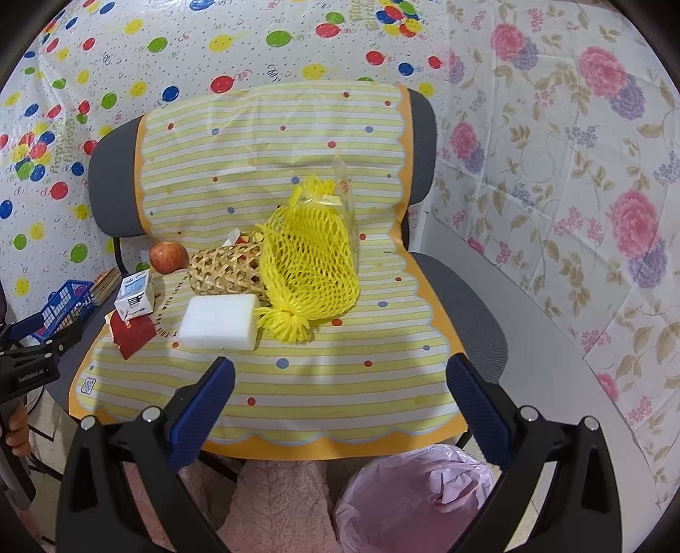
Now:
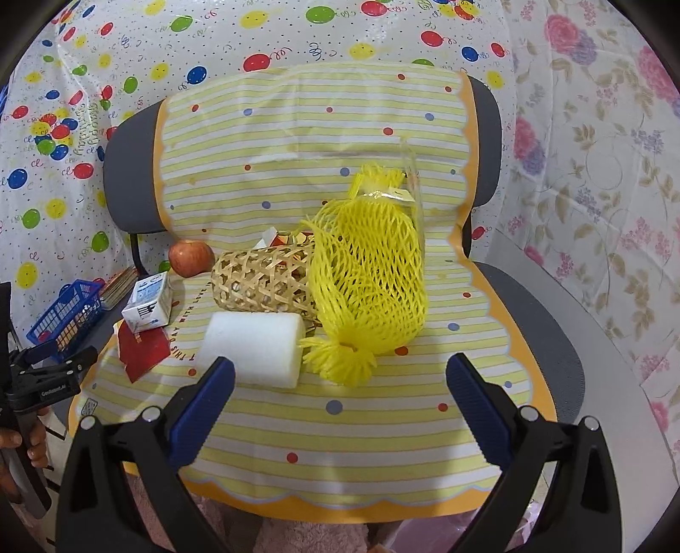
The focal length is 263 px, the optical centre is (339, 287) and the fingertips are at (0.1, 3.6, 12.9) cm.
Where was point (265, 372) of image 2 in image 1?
[231, 340]
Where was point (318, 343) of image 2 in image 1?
[266, 311]
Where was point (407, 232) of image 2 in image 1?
[338, 229]
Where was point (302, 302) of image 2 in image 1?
[257, 285]
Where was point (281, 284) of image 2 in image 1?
[241, 273]
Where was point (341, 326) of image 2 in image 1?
[282, 298]
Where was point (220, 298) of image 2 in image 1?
[196, 286]
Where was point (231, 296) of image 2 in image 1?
[204, 284]
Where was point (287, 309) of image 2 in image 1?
[246, 291]
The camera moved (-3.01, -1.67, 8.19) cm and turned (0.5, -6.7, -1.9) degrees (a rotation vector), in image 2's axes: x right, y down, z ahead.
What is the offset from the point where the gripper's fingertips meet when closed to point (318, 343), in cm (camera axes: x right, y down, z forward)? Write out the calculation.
Same point in image 1: (266, 311)
Lens distortion: small
Corrected for the turn = (266, 311) rotated by (-0.5, 6.7, 1.9) degrees = (297, 311)
Parallax in y = 311 − 343 = -32 px
Pixels from centre = 311 − 287 = 24 px
Depth = (focal length × move down − pixels from centre × move ahead) / parallax = (263 × (-1.67) − 24 × 8.19) / (-32) = (-439.21 − 196.56) / (-32) = -635.77 / (-32) = 19.9 cm
Right of the camera = (x − centre x) × depth / focal length = (318 − 339) × 19.9 / 263 = -1.6 cm
Down from the camera = (y − centre y) × depth / focal length = (343 − 287) × 19.9 / 263 = 4.2 cm
Offset = (right, down, depth) − fingertips = (-1.6, 4.2, 19.9) − (0.1, 3.6, 12.9) = (-1.7, 0.6, 7.0) cm
Between the fingers? no
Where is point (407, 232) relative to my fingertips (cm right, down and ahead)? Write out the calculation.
Same point in image 1: (338, 229)
Lens distortion: too large to triangulate
Estimated depth ≈ 26.6 cm
Right of the camera ≈ 7.2 cm
Down from the camera ≈ -5.8 cm
Offset = (right, down, depth) − fingertips = (7.2, -5.8, 26.6) − (0.1, 3.6, 12.9) = (7.1, -9.4, 13.7) cm
Between the fingers? no
